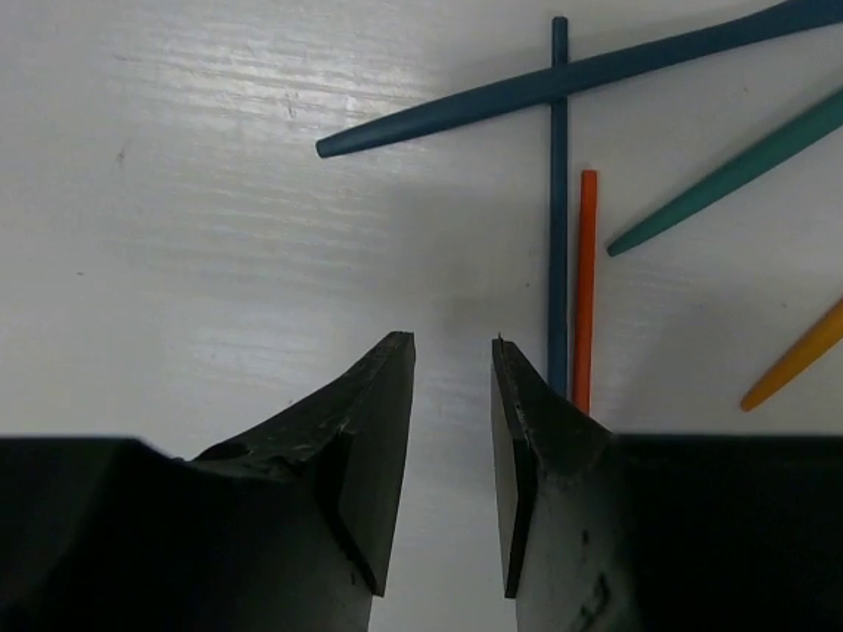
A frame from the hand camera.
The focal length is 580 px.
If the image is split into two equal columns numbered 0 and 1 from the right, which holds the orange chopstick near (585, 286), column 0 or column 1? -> Column 0
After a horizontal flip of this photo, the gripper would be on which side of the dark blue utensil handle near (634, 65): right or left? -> Right
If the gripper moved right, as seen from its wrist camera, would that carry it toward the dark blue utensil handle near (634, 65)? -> Yes
